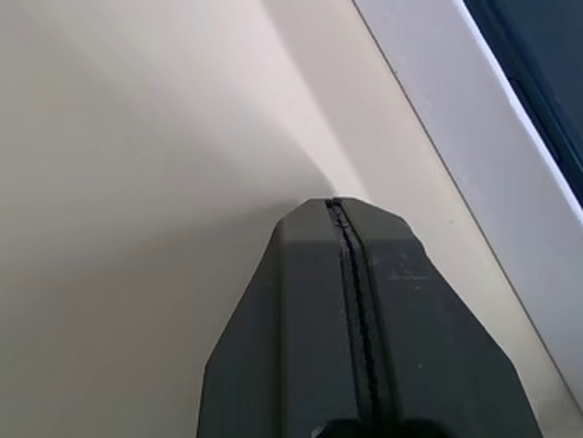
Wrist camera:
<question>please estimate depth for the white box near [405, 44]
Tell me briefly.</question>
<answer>That's 0.115 metres.</answer>
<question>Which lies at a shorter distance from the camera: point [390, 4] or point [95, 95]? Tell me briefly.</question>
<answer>The closer one is point [95, 95].</answer>
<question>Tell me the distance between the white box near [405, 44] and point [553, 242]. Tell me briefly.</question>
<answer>Roughly 0.042 metres in a straight line.</answer>
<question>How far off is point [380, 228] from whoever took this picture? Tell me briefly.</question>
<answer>Depth: 0.083 metres.</answer>
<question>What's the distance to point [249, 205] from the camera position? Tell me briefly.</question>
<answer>I'd estimate 0.101 metres.</answer>
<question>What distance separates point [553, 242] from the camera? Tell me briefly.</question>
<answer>About 0.109 metres from the camera.</answer>
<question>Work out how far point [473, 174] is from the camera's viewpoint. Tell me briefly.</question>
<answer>Looks like 0.116 metres.</answer>
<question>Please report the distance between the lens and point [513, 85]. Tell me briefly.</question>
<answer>About 0.112 metres.</answer>
